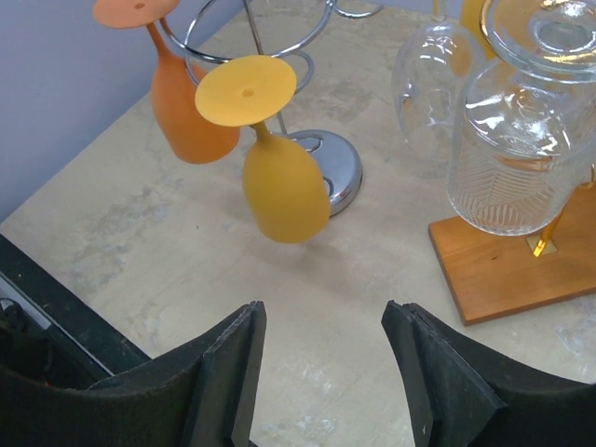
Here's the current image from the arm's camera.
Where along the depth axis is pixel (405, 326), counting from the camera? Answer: Approximately 12.6 cm.
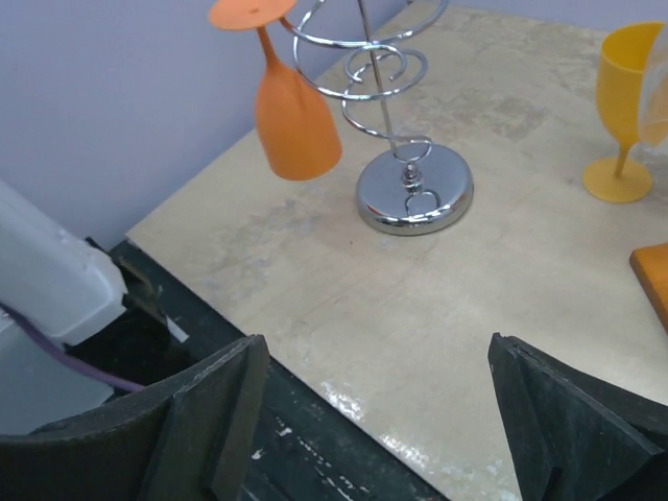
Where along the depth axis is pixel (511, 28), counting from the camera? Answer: Approximately 74.0 cm.
